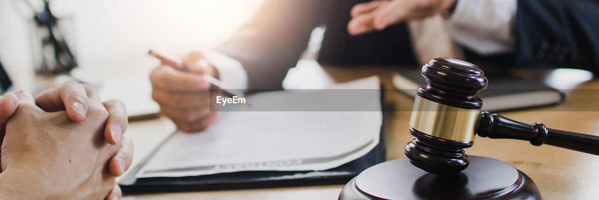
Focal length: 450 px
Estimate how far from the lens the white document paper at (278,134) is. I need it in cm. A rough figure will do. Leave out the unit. 45
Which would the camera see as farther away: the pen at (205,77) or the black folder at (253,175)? pen
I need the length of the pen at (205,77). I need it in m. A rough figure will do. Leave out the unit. 0.13
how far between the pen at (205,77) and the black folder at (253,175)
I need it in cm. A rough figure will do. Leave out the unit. 22
